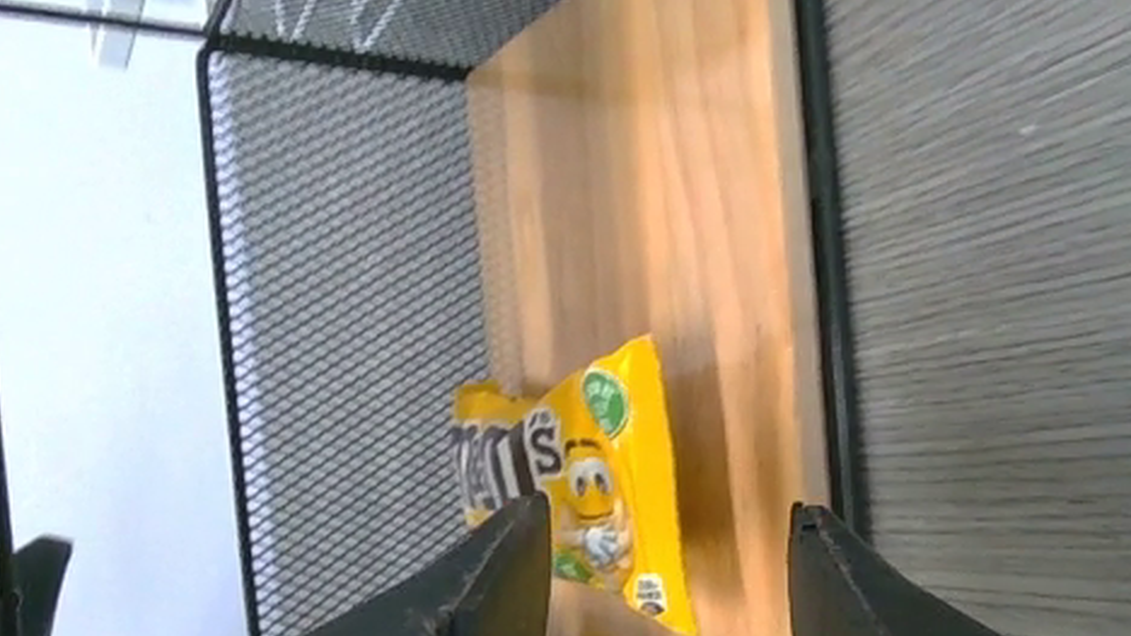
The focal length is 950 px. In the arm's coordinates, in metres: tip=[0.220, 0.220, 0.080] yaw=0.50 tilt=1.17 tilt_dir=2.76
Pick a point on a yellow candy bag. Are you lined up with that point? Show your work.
Yellow candy bag: at (588, 443)
Where the gripper would land if lowered straight down: (944, 495)
Gap right in the image: about -0.073 m
Gap up in the image: about 0.006 m
Image right, in the arm's axes = (cos(yaw), sin(yaw)) = (cos(0.50), sin(0.50)) = (0.878, 0.479)
Image up, in the arm's axes = (-sin(yaw), cos(yaw)) = (-0.479, 0.878)
Move = gap right * image right + gap up * image up = -0.073 * (0.878, 0.479) + 0.006 * (-0.479, 0.878) = (-0.067, -0.030) m
New position = tip + move = (0.220, 0.220) + (-0.067, -0.030) = (0.153, 0.190) m
Distance to move = sqrt((-0.067)^2 + (-0.030)^2) = 0.073 m
Lined up (within 0.02 m)? 0.073 >= 0.02, so no
